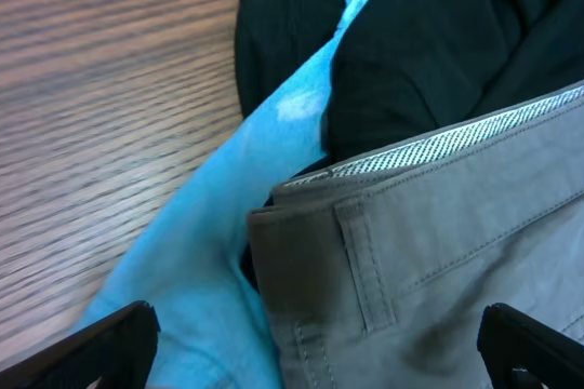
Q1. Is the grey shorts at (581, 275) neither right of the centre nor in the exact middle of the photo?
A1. no

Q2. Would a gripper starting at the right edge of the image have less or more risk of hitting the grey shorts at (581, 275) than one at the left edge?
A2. more

